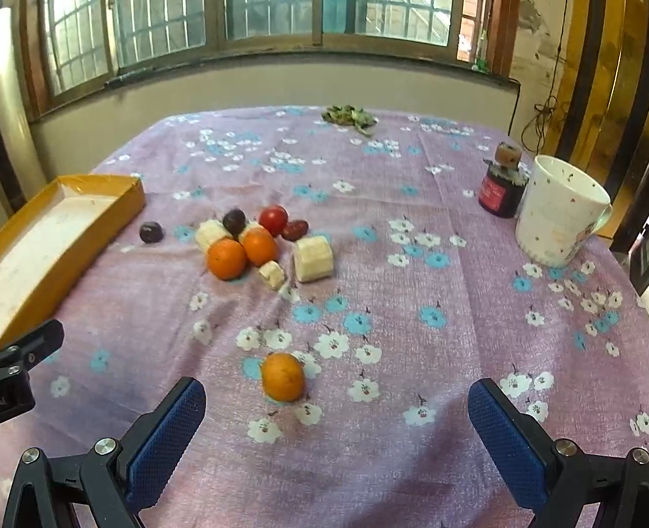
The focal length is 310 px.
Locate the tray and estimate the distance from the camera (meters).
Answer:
(103,233), 0.308 meters

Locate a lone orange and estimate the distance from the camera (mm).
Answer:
(283, 376), 178 mm

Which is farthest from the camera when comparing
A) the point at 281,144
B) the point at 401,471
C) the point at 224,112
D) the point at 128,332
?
the point at 224,112

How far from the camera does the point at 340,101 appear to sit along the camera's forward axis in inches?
48.44

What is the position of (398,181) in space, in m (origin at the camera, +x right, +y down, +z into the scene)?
(0.101, -0.115, 0.415)

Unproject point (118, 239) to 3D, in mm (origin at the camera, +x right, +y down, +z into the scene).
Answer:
(-256, -36, 329)

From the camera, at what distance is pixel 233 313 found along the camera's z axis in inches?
9.64

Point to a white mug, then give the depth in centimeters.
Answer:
[559,213], 24.9 centimeters

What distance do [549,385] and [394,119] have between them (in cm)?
61.4

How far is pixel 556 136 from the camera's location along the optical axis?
108.9 cm

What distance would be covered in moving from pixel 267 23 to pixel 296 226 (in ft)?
4.651

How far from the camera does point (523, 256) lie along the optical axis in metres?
0.305

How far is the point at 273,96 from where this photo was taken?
4.036ft

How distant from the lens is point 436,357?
0.218 m

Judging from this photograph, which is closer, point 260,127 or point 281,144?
point 281,144

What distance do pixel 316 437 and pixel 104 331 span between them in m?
0.208

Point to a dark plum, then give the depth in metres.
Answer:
(235, 221), 0.289 metres

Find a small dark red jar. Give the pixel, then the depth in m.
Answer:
(503, 190), 0.340 m

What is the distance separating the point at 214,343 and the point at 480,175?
1.484 feet

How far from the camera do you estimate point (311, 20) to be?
1.126m

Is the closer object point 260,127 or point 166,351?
point 166,351

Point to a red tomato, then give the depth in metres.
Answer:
(273, 219), 0.305 metres

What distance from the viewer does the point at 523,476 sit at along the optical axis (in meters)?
0.057
